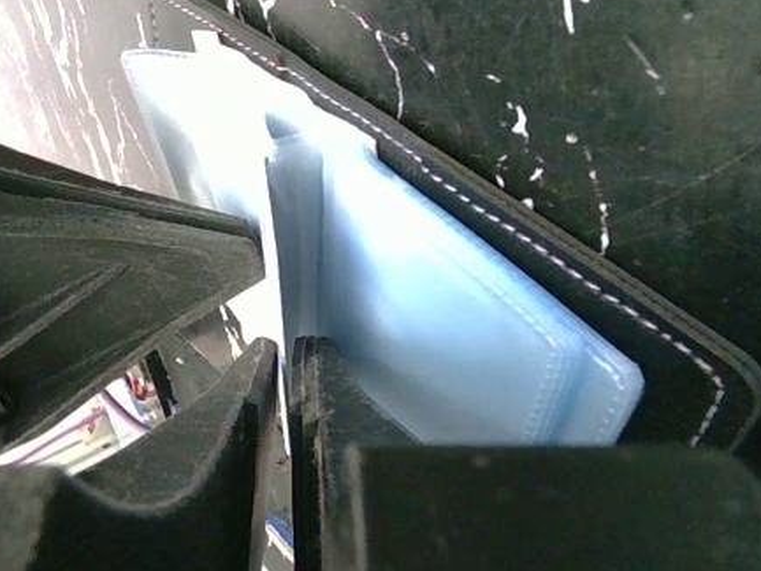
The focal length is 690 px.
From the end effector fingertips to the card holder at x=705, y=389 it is 3.4 inches.
